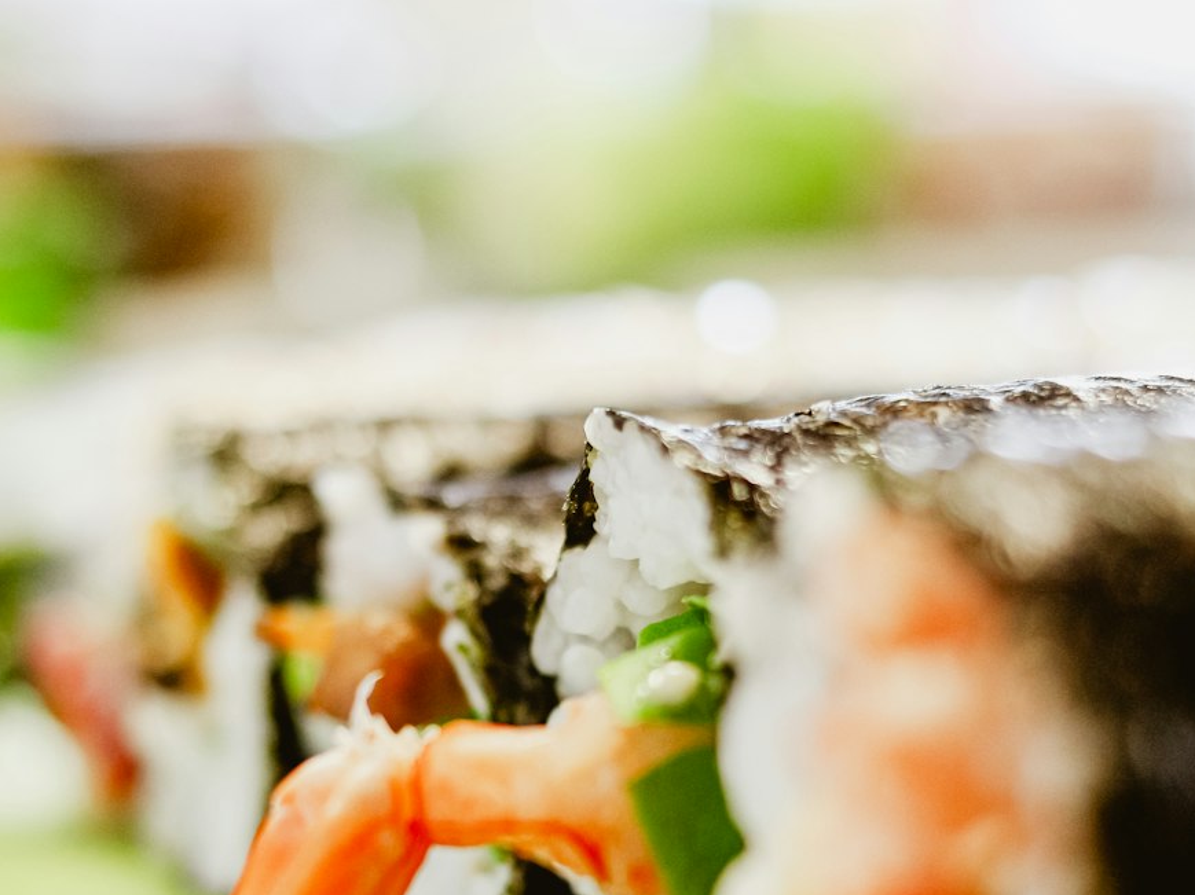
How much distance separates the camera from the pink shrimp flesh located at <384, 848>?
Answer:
Approx. 21.4 centimeters
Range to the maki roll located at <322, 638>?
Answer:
Approx. 27.4 centimeters
